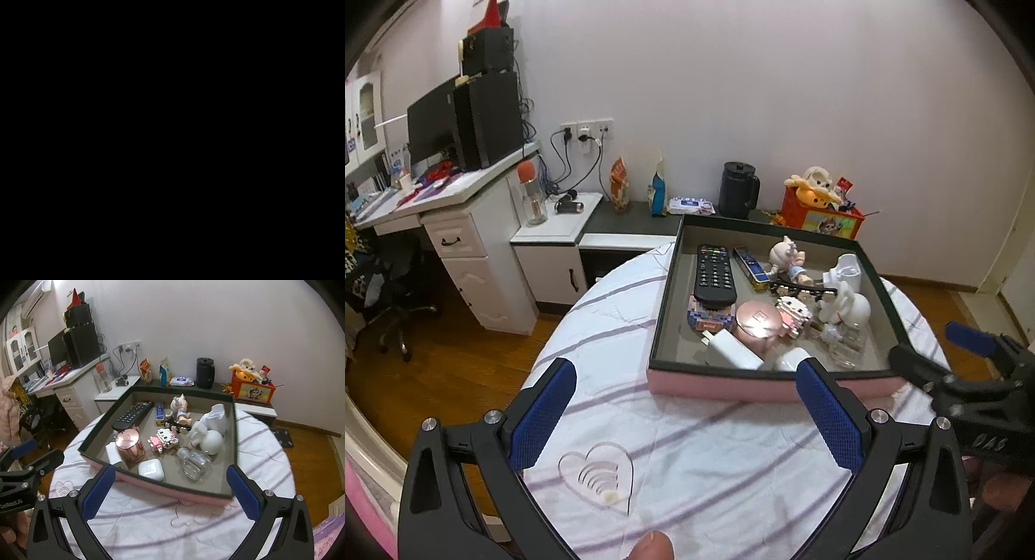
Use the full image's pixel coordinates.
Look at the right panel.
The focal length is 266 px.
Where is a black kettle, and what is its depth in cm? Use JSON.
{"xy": [738, 196], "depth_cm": 101.6}
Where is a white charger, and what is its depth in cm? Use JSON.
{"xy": [731, 348], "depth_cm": 22.8}
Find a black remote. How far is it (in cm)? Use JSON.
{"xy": [715, 278], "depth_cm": 29.6}
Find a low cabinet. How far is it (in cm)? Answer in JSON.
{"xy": [557, 242], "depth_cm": 88.5}
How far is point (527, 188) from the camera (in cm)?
83.6
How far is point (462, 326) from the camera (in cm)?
106.4
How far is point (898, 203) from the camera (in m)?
1.09
